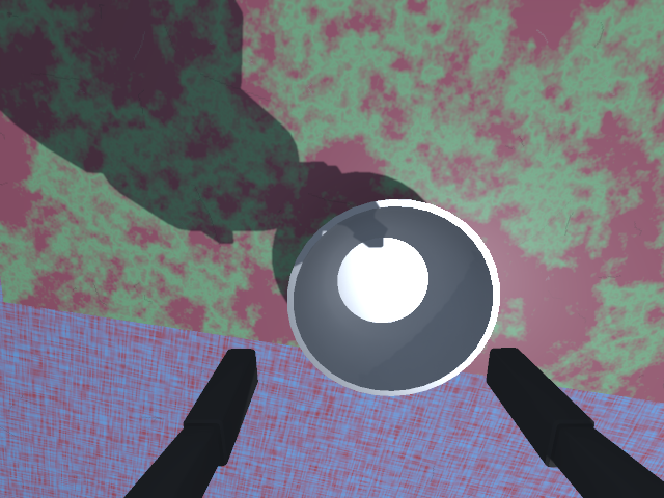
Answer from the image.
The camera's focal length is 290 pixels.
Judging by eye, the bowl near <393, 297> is 17.0 cm from the camera.
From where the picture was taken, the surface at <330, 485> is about 21.1 cm away.
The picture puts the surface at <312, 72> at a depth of 14.8 cm.
